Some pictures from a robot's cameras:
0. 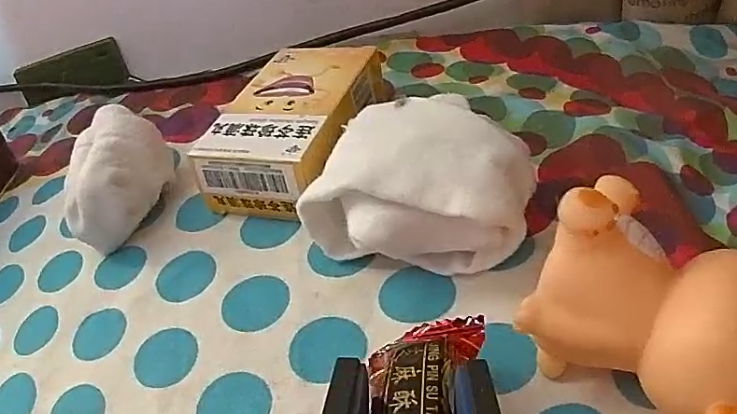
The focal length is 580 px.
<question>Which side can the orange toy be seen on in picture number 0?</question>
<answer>Right</answer>
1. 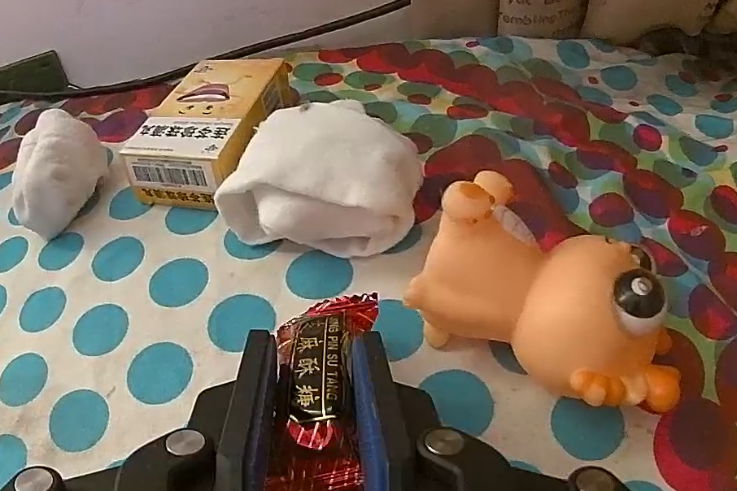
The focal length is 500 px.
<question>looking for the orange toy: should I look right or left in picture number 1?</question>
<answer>Right</answer>
